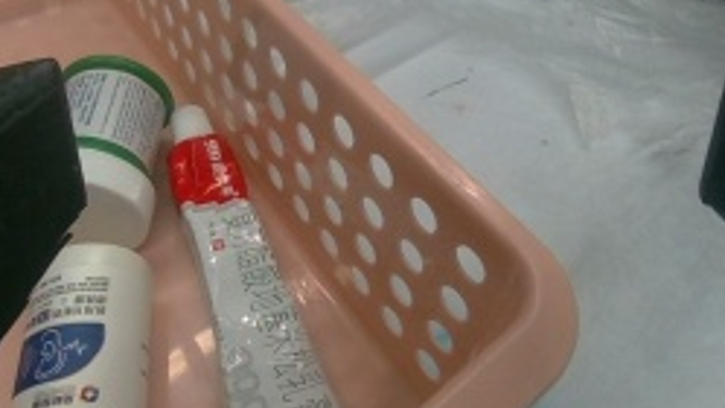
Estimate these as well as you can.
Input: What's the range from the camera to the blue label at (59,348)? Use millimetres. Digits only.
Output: 151
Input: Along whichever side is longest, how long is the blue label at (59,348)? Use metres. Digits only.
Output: 0.020
